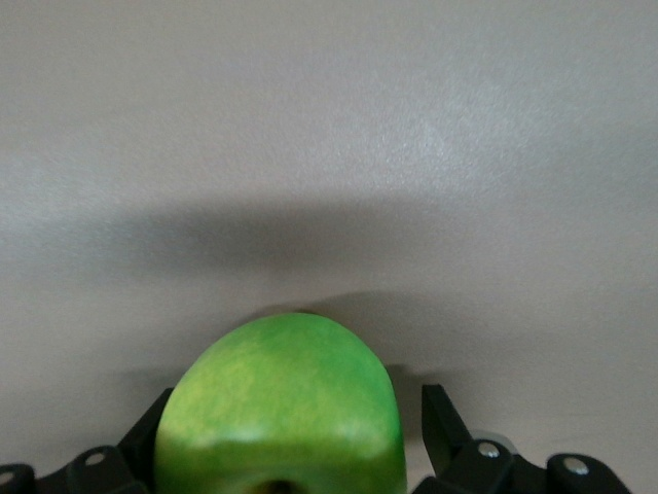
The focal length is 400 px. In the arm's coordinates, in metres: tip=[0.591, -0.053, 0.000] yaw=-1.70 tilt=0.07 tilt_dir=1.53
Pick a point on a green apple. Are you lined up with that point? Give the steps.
Green apple: at (284, 409)
Going straight down, the gripper lands at: (305, 393)
Error right in the image: about 0.001 m
Error up in the image: about 0.023 m (measured in the arm's xy plane; from this camera angle, the point appears below the landing spot)
Image right, in the arm's axes = (cos(yaw), sin(yaw)) = (cos(-1.70), sin(-1.70)) = (-0.129, -0.992)
Image up, in the arm's axes = (-sin(yaw), cos(yaw)) = (0.992, -0.129)
Move = error right * image right + error up * image up = 0.001 * (-0.129, -0.992) + 0.023 * (0.992, -0.129) = (0.023, -0.004) m
New position = tip + move = (0.591, -0.053) + (0.023, -0.004) = (0.614, -0.057) m
Length of the move = sqrt(0.023^2 + (-0.004)^2) = 0.023 m
Lined up (within 0.02 m)? 0.023 >= 0.02, so no
